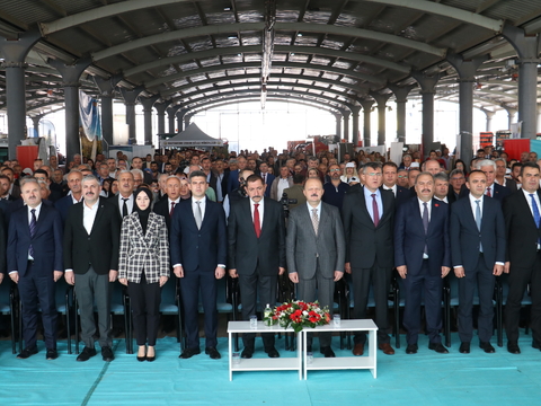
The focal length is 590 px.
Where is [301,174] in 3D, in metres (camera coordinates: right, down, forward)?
(0.48, -0.44, 9.08)

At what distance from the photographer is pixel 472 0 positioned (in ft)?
44.9

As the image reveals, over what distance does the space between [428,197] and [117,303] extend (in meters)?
3.22

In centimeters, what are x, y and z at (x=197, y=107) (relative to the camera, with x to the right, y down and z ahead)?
(-578, -757, 4654)

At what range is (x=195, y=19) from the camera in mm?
17873

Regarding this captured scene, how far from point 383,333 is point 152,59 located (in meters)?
19.3

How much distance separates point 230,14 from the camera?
706 inches

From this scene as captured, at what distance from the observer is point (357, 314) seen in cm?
576

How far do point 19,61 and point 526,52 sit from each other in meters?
12.5

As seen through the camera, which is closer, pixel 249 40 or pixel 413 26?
pixel 413 26

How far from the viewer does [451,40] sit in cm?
1768

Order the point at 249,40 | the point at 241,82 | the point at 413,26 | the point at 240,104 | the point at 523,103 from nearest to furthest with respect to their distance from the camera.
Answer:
the point at 523,103, the point at 413,26, the point at 249,40, the point at 241,82, the point at 240,104

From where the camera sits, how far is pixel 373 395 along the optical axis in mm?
4771

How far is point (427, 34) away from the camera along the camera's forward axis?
17669mm

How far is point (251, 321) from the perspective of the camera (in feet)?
16.6

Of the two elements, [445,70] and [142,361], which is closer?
[142,361]

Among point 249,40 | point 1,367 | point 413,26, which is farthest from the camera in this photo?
point 249,40

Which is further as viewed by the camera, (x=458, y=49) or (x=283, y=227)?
(x=458, y=49)

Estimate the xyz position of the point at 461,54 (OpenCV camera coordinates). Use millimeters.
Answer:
(6060, -4703, 18705)

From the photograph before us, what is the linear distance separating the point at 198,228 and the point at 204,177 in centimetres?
48

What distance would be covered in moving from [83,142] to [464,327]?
11866 millimetres

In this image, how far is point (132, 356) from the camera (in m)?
5.69

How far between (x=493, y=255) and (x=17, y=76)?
12827mm
